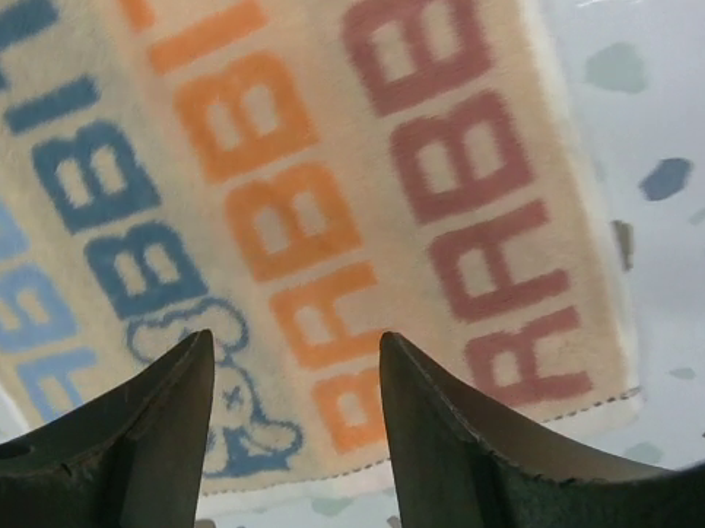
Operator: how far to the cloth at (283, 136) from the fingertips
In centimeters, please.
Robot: 8.2cm
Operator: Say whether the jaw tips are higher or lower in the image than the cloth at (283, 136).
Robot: lower
